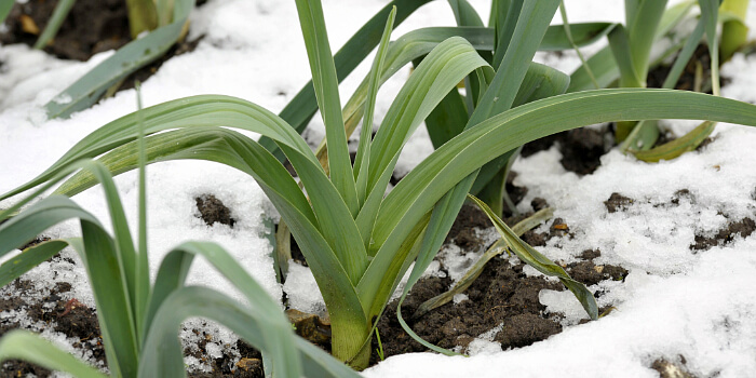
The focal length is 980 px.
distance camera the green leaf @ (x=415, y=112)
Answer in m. I'd estimate 0.834 m.
